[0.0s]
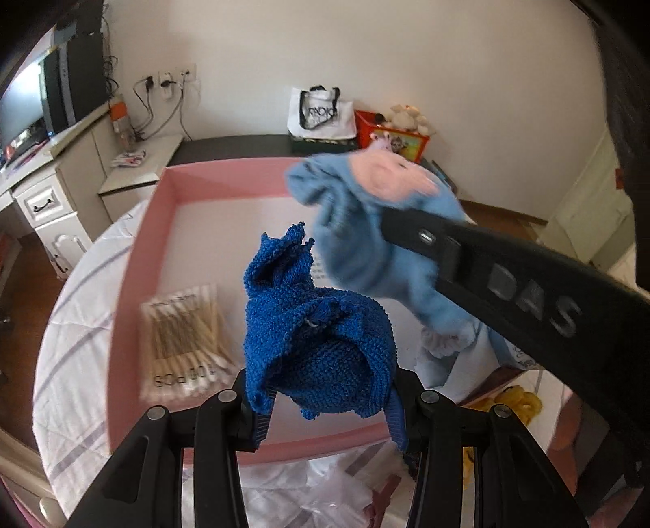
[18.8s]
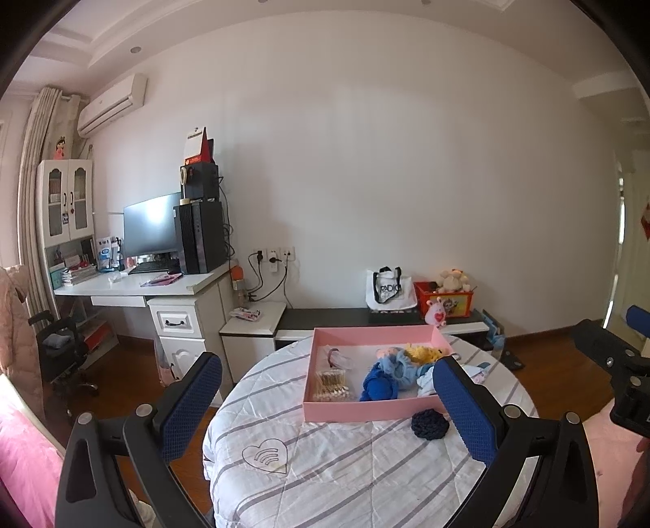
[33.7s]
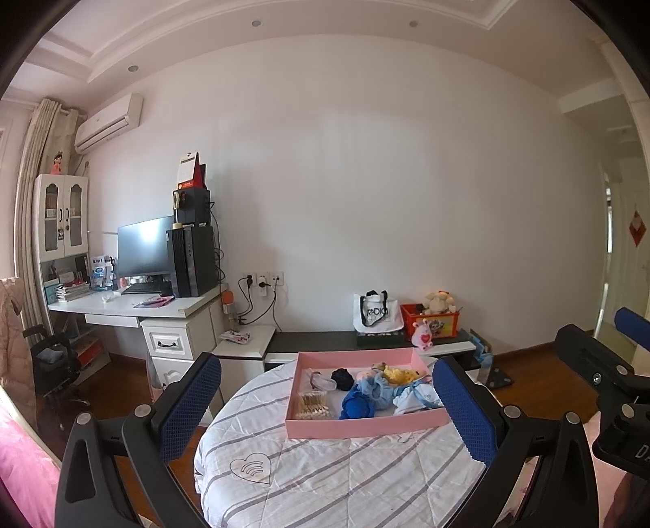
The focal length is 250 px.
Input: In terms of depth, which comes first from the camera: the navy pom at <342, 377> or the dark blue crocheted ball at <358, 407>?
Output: the dark blue crocheted ball
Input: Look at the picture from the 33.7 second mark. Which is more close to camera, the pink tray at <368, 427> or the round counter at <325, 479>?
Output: the round counter
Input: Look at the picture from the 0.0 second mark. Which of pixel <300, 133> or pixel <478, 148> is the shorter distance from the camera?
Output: pixel <300, 133>
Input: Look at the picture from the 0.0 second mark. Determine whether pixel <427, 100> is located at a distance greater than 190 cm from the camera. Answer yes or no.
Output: no
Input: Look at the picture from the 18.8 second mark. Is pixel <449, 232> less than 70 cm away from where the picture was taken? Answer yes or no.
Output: no
